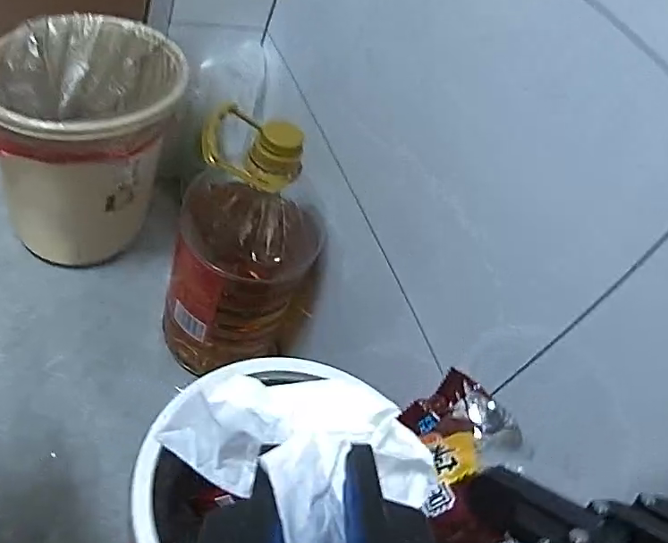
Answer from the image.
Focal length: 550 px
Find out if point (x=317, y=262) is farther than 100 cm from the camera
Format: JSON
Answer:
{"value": false}
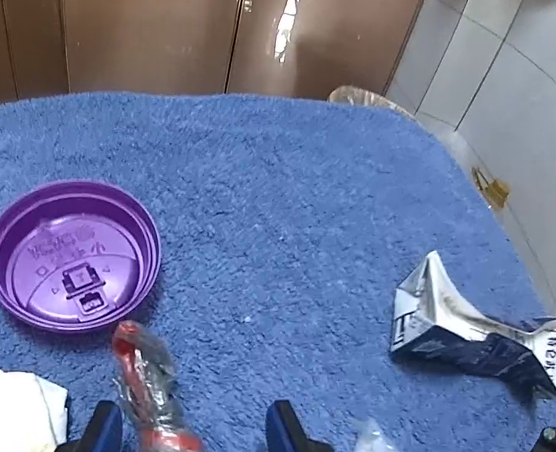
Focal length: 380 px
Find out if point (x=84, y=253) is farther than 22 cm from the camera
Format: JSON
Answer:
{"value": false}
